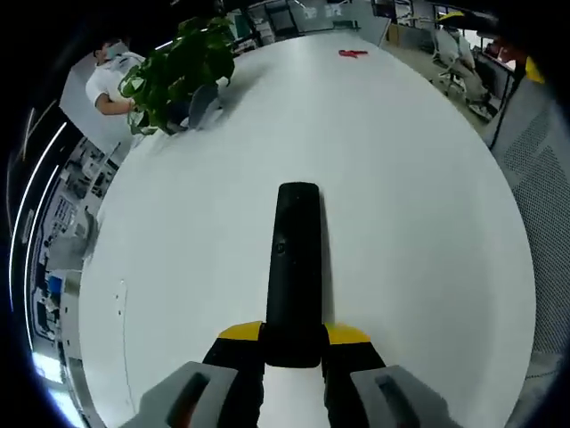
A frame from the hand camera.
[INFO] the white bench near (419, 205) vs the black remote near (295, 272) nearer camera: black remote
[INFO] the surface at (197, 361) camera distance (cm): 14
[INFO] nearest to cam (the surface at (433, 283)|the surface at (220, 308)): surface at (433, 283)
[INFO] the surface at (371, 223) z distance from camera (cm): 15
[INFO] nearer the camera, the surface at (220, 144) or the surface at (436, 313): surface at (436, 313)
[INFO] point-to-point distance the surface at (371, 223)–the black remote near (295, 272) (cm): 8
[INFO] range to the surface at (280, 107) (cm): 28
